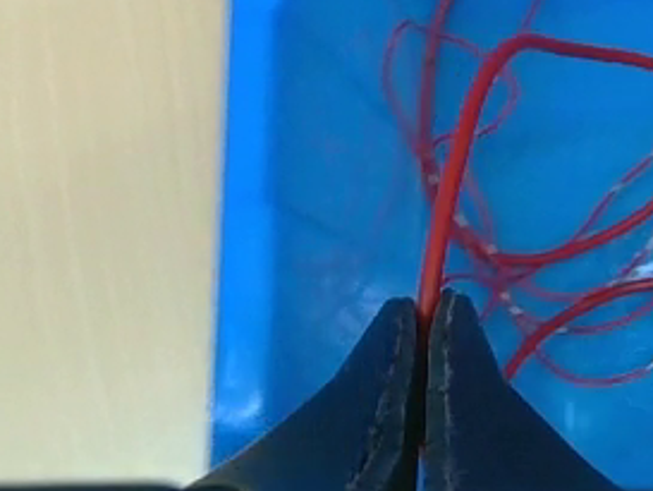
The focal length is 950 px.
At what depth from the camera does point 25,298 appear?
0.317 metres

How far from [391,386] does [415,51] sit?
17.9 cm

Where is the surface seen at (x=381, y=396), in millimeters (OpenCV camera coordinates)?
(6, 16, 102)

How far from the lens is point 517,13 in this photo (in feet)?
0.887

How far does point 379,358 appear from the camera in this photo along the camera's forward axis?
0.377 ft

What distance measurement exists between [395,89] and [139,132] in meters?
0.099

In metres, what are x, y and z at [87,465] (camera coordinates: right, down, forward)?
(-0.071, 0.066, 0.302)

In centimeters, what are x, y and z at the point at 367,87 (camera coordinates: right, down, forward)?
(1.0, -3.8, 22.8)

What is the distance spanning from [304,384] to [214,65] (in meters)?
0.152

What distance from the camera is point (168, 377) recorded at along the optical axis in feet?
0.975

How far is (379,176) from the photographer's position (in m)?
0.235

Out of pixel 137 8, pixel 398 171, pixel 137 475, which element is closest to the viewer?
pixel 398 171

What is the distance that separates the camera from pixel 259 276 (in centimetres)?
17.2

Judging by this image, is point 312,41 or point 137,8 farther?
point 137,8

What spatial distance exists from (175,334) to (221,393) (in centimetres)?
13.2

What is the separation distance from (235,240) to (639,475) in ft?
0.452

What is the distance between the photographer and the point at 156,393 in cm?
29.8

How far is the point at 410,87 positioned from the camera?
26.2 centimetres

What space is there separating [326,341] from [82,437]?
0.135 metres

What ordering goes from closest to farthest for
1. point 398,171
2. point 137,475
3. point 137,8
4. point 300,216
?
point 300,216 < point 398,171 < point 137,475 < point 137,8

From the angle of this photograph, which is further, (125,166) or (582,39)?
(125,166)

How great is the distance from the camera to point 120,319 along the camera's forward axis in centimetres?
30.5

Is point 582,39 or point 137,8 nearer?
point 582,39
